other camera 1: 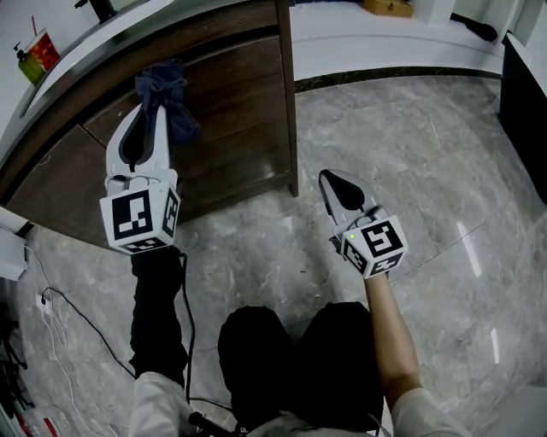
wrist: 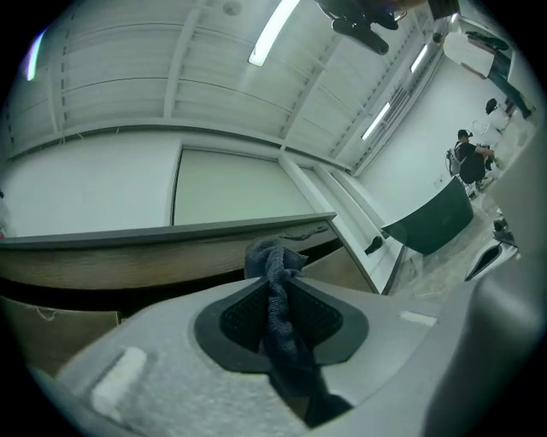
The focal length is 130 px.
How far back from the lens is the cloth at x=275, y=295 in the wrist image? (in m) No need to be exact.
0.1 m
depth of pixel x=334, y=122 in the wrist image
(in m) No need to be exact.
2.3 m
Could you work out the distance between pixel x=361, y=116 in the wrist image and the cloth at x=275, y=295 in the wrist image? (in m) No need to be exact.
3.8 m
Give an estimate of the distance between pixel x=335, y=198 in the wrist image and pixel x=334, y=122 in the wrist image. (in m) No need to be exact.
1.7 m
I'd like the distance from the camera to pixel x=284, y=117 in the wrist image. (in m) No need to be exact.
2.0 m
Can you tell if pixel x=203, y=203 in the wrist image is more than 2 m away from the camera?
No
